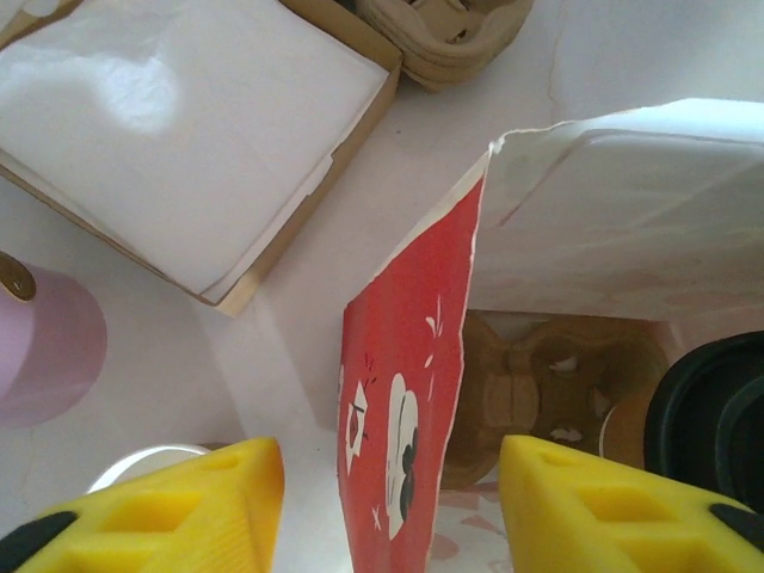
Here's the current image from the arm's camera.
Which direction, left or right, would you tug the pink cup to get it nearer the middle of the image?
Right

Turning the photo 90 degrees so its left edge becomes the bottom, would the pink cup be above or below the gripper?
Below

